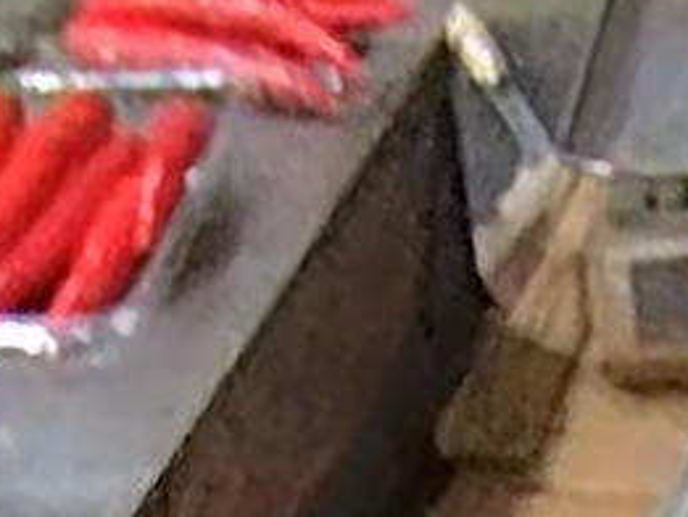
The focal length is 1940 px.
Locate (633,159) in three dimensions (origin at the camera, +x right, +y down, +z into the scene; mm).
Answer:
(126, -43, 839)

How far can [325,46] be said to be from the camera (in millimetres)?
772

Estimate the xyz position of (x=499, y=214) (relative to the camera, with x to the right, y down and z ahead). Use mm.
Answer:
(79, -22, 981)

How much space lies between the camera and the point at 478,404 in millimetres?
845

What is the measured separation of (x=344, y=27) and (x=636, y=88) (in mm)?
180

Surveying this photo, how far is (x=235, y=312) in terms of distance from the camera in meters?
0.657

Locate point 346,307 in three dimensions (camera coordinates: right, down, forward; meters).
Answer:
(0.001, 0.018, 0.710)

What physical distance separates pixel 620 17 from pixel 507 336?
7.01 inches

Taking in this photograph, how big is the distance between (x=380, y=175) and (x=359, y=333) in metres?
0.062

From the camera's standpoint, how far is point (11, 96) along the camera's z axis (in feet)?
2.373

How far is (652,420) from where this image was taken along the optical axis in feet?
2.753

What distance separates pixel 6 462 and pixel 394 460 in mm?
251

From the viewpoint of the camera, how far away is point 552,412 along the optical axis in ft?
2.777

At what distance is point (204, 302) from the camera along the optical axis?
2.146ft

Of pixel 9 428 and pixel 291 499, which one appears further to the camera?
pixel 291 499

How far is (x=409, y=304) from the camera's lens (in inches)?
30.90

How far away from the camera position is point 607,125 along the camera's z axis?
864 millimetres

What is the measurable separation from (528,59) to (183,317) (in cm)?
55.3

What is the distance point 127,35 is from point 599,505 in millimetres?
277
